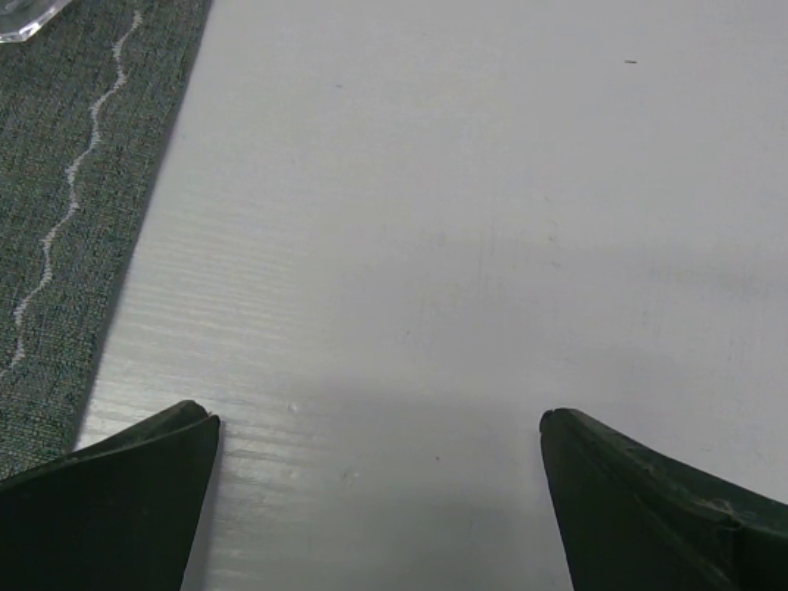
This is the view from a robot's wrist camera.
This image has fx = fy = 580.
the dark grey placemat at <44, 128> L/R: left
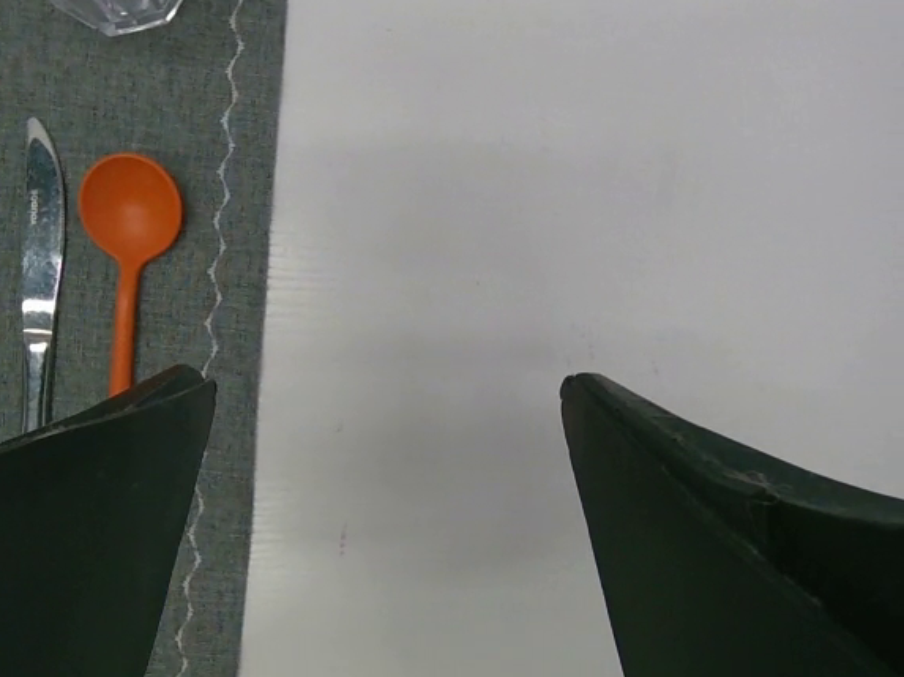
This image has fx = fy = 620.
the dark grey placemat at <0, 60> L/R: left
